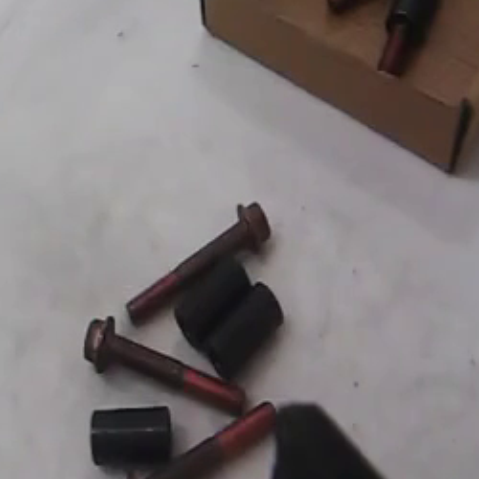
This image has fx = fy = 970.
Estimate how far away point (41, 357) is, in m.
0.405
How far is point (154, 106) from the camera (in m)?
0.450
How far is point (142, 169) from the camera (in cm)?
43.4
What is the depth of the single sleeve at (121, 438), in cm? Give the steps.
Real size ≈ 3.1 cm
Edges: (90, 440), (170, 436)
Size in the image = sqrt((170 - 90)^2 + (440 - 436)^2) = 80 px
Depth = focal length * real size / size in the image = 970 * 3.1 / 80 = 37.6 cm
